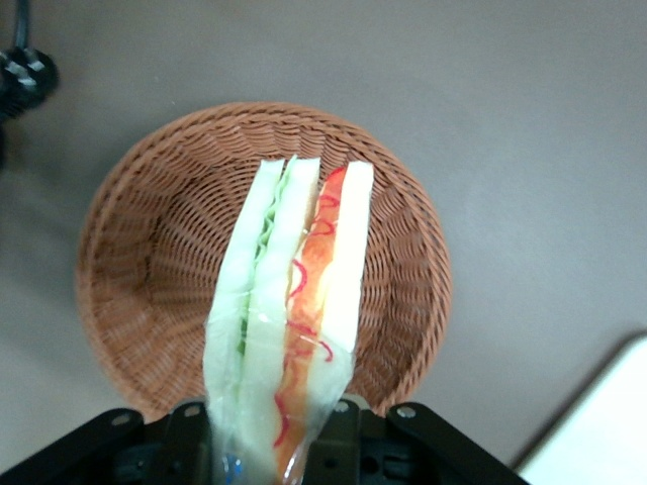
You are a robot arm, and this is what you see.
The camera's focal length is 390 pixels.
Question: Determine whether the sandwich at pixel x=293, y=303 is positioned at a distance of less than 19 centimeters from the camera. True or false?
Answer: true

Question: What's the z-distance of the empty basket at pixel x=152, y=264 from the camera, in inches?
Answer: 13.5 inches

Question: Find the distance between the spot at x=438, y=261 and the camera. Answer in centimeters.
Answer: 30.7 centimeters

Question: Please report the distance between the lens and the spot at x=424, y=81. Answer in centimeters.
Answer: 33.4 centimeters

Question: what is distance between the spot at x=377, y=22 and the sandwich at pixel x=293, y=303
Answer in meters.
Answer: 0.287 meters

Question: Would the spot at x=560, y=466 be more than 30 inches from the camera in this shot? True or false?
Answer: false

